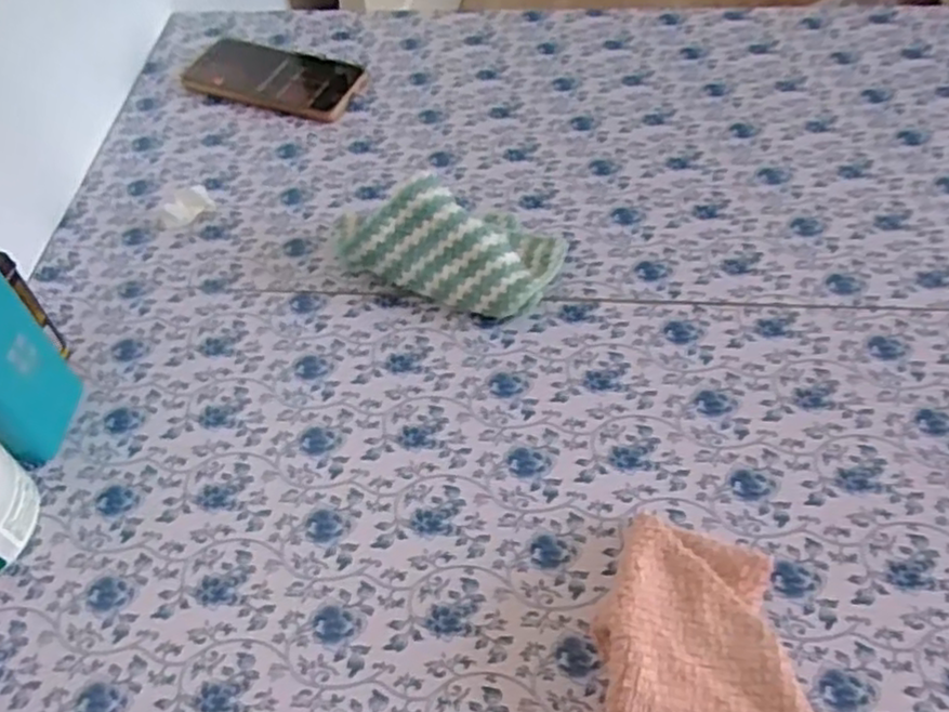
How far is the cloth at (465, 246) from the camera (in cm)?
54.5
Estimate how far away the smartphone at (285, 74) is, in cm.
70.5
